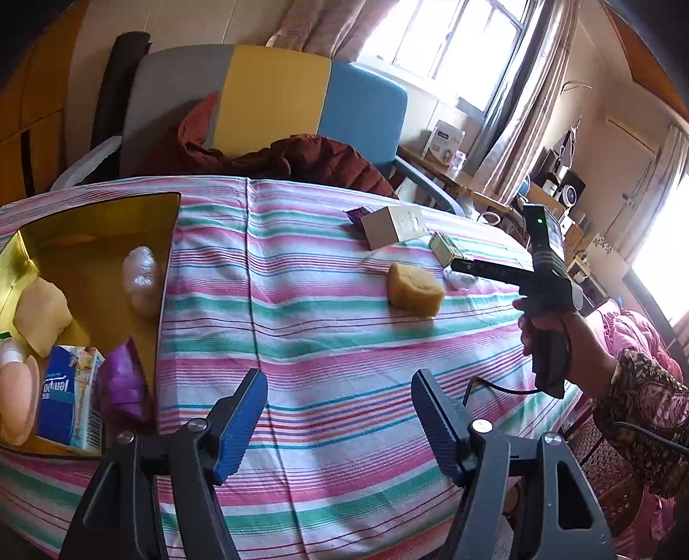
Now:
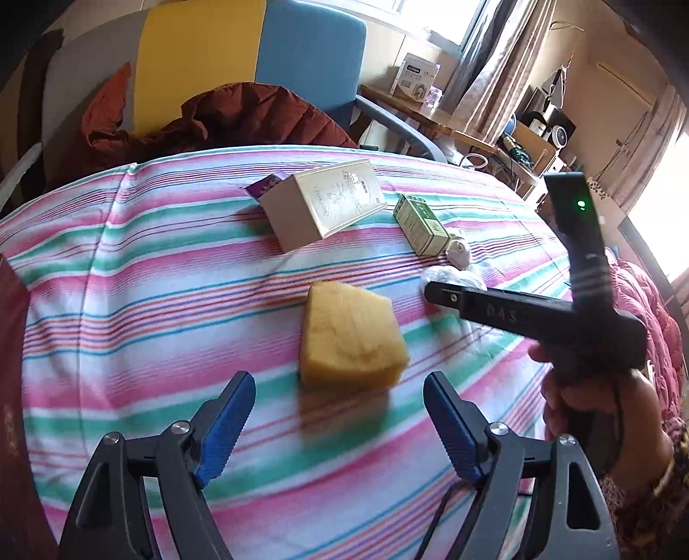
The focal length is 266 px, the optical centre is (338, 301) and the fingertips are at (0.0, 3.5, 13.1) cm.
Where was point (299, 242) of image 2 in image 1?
[384, 244]
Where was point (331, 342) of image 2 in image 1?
[410, 280]
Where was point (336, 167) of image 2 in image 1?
[406, 208]
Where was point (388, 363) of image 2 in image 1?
[436, 292]
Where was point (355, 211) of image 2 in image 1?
[413, 233]
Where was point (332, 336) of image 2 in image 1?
[410, 279]
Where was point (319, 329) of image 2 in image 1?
[404, 275]
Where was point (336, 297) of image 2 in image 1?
[408, 267]
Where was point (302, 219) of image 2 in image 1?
[389, 230]
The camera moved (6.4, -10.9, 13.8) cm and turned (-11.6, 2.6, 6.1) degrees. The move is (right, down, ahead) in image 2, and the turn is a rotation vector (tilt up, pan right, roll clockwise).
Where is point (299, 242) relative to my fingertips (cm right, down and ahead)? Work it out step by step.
Same point in image 1: (384, 244)
Lens distortion: small
With the camera's turn undone = (384, 244) rotated by (11.6, -2.6, -6.1) degrees = (365, 181)
Parallax in x = 365 − 299 = 66 px
Pixels from centre = 365 − 338 = 27 px
Depth = (focal length × move right − pixels from centre × move ahead) ÷ parallax = (266 × 6.4 − 27 × 13.8) ÷ 66 = (1702.4 − 372.6) ÷ 66 = 1329.8 ÷ 66 = 20.1 cm
Right of the camera = (x − centre x) × depth ÷ focal length = (299 − 338) × 20.1 ÷ 266 = -2.9 cm
Down from the camera = (y − centre y) × depth ÷ focal length = (242 − 301) × 20.1 ÷ 266 = -4.5 cm
Offset = (right, down, depth) − fingertips = (-2.9, -4.5, 20.1) − (0.0, 3.5, 13.1) = (-2.9, -8.0, 7.0) cm
Between the fingers? no
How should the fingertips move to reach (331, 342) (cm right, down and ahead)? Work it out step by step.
Same point in image 1: (410, 280)
Lens distortion: small
With the camera's turn undone = (410, 280) rotated by (11.6, -2.6, -6.1) degrees = (394, 218)
Parallax in y = 218 − 342 = -124 px
Pixels from centre = 218 − 301 = -83 px
Depth = (focal length × move down − pixels from centre × move ahead) ÷ parallax = (266 × (-10.9) − (-83) × 13.8) ÷ (-124) = (-2899.4 − (-1145.4)) ÷ (-124) = -1754 ÷ (-124) = 14.1 cm
Right of the camera = (x − centre x) × depth ÷ focal length = (331 − 338) × 14.1 ÷ 266 = -0.4 cm
Down from the camera = (y − centre y) × depth ÷ focal length = (342 − 301) × 14.1 ÷ 266 = 2.2 cm
Offset = (right, down, depth) − fingertips = (-0.4, 2.2, 14.1) − (0.0, 3.5, 13.1) = (-0.4, -1.3, 1.0) cm
Between the fingers? maybe
